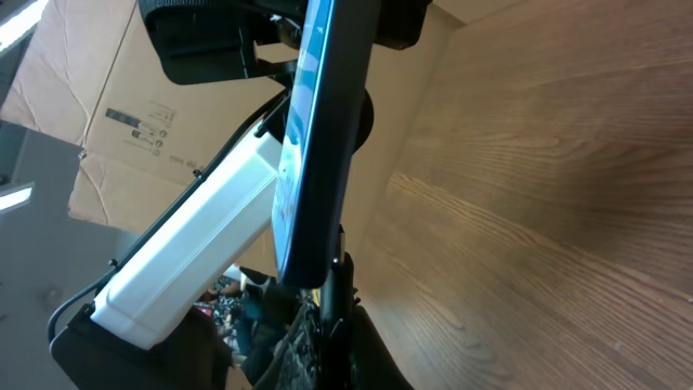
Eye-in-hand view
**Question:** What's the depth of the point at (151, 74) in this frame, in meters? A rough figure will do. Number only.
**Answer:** 0.76

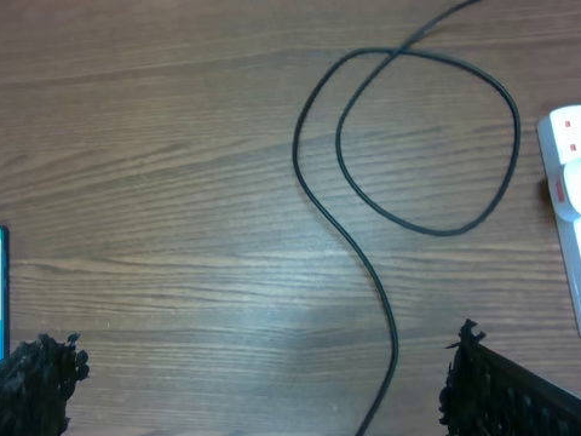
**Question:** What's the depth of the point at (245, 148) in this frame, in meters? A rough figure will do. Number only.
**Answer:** 0.41

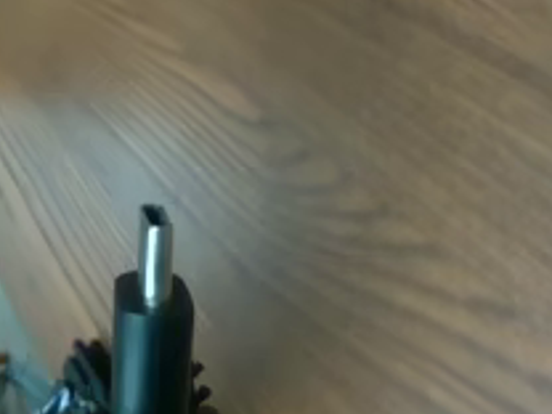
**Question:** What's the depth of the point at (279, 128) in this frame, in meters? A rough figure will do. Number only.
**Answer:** 0.48

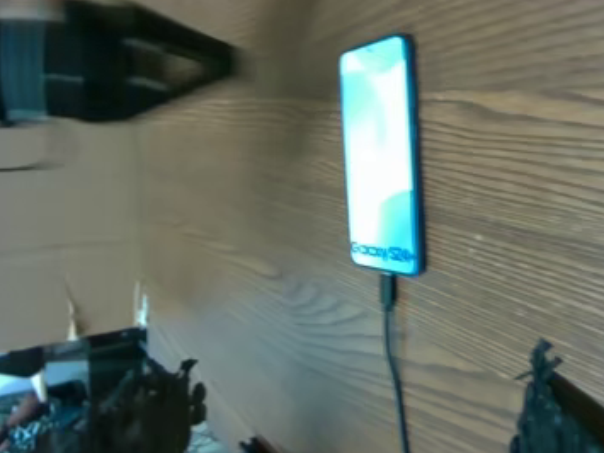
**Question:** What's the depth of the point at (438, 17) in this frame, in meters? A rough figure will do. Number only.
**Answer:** 0.32

